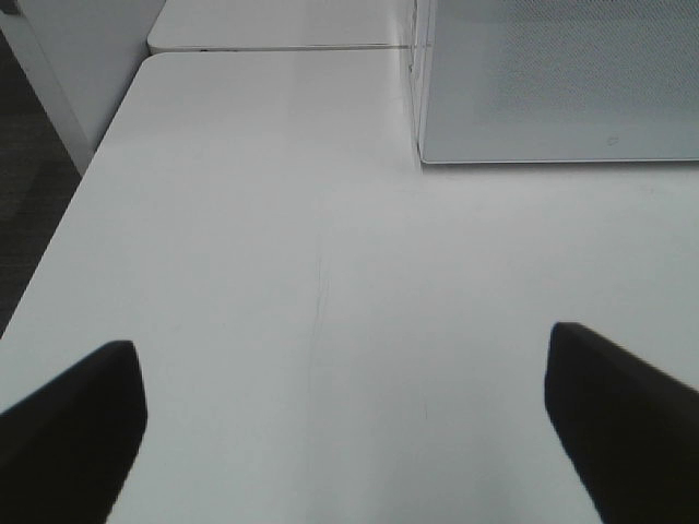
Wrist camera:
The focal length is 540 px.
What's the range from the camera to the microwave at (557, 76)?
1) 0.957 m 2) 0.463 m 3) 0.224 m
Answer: 2)
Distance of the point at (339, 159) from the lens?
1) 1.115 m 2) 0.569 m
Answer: 2)
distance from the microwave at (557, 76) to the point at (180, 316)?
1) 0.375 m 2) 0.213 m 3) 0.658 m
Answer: 1)
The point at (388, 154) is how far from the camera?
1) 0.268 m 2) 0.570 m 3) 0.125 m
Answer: 2)
